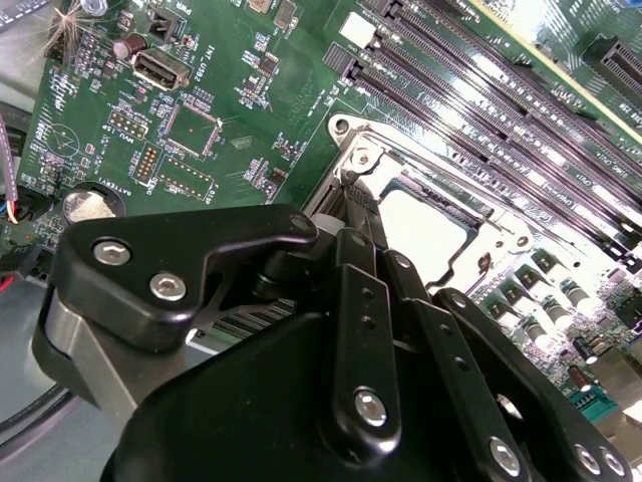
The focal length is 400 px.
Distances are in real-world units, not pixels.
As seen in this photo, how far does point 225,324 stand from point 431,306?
0.121m

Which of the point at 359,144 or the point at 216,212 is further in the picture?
the point at 359,144

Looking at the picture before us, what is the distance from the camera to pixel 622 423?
0.681 feet

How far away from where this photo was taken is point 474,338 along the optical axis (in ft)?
0.354

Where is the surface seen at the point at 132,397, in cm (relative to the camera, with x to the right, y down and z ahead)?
(-3.0, 2.5, 6.3)

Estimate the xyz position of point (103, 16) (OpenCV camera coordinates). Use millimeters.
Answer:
(-69, -71, 125)

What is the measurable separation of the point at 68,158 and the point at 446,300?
0.144m

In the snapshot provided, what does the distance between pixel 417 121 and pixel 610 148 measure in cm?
7.6

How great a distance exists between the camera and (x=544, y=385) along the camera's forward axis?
0.317 ft

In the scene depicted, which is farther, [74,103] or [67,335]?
[74,103]

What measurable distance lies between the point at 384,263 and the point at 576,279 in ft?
0.385

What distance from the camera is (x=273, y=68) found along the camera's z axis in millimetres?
134

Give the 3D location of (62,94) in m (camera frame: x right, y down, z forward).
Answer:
(-0.090, -0.050, 0.137)

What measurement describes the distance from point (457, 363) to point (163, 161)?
0.124 m

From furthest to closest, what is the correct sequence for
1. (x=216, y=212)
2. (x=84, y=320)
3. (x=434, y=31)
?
(x=434, y=31), (x=216, y=212), (x=84, y=320)

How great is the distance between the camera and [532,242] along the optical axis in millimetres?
170

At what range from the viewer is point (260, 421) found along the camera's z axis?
6.1cm

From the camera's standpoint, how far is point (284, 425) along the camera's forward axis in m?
0.062

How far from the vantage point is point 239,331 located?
19.7 centimetres

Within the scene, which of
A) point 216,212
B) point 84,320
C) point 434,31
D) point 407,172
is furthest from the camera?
point 407,172

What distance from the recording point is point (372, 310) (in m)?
0.088

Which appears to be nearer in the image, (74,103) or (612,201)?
(74,103)

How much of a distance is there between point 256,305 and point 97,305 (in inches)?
1.83
